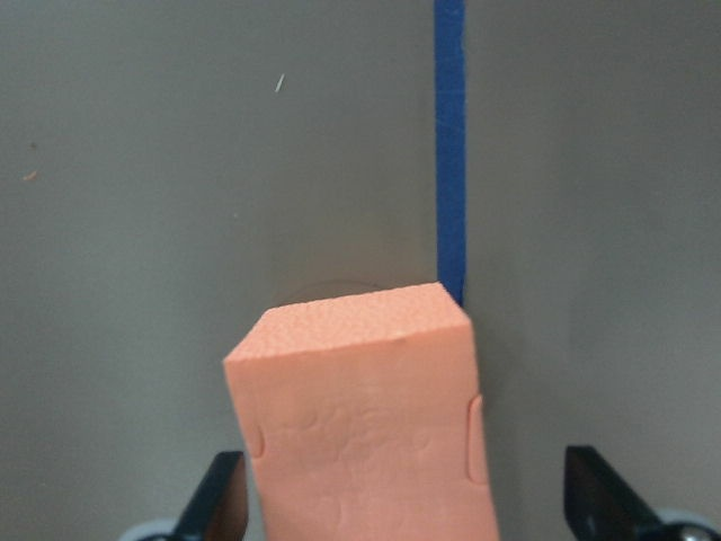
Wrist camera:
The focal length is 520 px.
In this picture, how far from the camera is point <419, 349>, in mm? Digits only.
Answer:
123
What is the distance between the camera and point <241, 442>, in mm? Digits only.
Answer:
188
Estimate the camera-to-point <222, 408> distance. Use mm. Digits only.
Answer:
186
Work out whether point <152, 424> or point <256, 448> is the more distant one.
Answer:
point <152, 424>
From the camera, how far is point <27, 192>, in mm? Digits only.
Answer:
175
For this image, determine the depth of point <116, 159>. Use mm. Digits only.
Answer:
174
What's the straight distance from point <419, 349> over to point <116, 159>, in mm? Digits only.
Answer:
122
